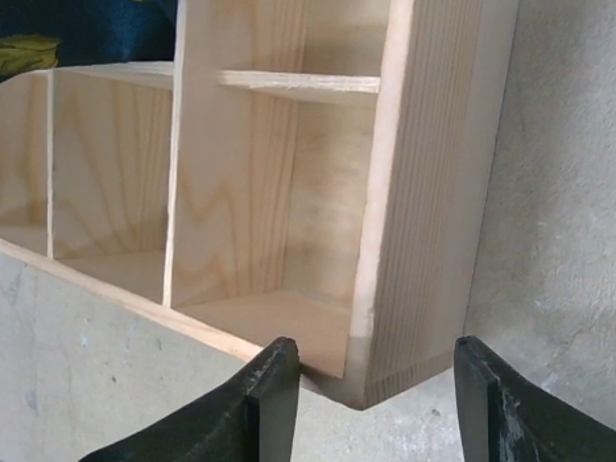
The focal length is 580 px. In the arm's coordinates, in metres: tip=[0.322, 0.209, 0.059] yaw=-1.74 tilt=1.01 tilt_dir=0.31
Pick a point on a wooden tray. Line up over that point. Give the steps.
Wooden tray: at (242, 185)
Where the gripper would land: (376, 346)
Error right in the picture ≈ -0.060 m
Error up in the picture ≈ 0.047 m
Picture right, in the arm's axes = (cos(yaw), sin(yaw)) = (cos(-1.74), sin(-1.74)) = (-0.168, -0.986)
Picture up, in the arm's axes = (-sin(yaw), cos(yaw)) = (0.986, -0.168)
Move = error right * picture right + error up * picture up = -0.060 * (-0.168, -0.986) + 0.047 * (0.986, -0.168) = (0.056, 0.051) m
Target = tip + move = (0.322, 0.209) + (0.056, 0.051) = (0.378, 0.260) m
Distance to move = sqrt(0.056^2 + 0.051^2) = 0.076 m
Lined up to begin with (within 0.02 m)? 0.076 >= 0.02, so no
